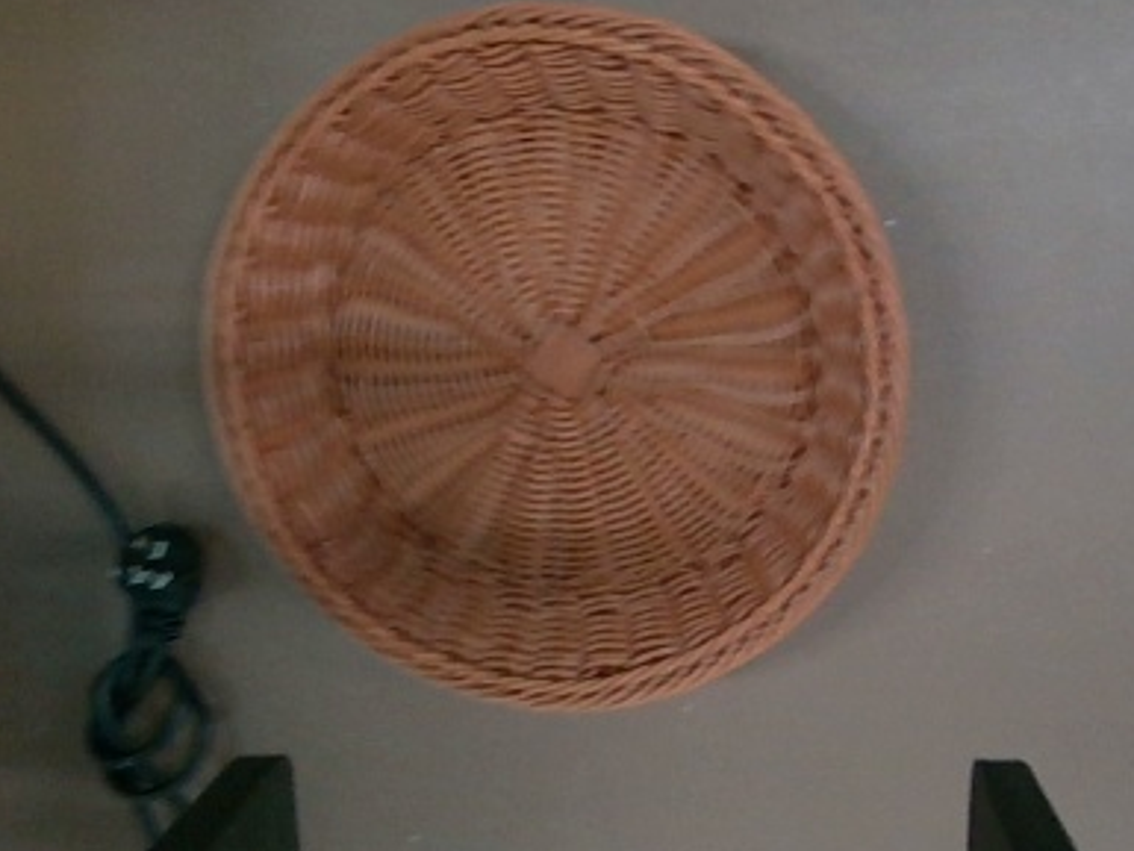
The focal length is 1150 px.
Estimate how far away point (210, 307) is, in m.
0.471
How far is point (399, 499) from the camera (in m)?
0.527
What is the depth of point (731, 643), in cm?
48.5
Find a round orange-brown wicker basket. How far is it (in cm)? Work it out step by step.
Pixel: (558, 337)
Opposite edges: (556, 7), (556, 708)
Size in pixels = 708 - 7 = 701 px
Actual size ≈ 29.0 cm
Distance = focal length * actual size / size in pixels = 1150 * 29.0 / 701 = 47.6 cm
